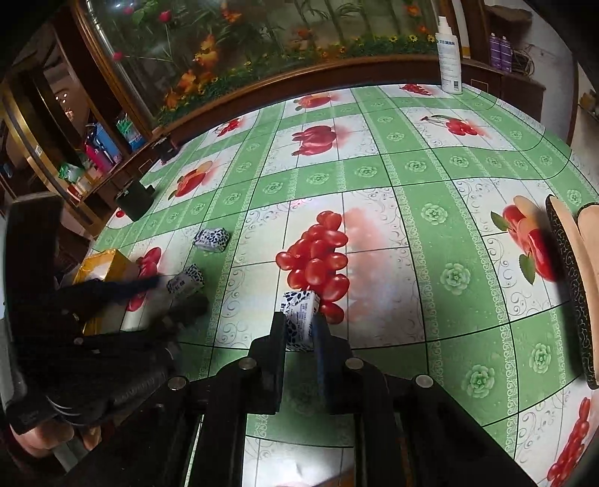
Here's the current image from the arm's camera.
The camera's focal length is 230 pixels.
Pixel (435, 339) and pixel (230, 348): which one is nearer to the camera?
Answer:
Pixel (435, 339).
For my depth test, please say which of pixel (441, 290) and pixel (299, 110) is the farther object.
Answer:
Pixel (299, 110).
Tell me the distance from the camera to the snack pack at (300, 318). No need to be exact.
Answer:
About 12 cm.
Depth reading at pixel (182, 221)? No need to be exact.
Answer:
About 26 cm.
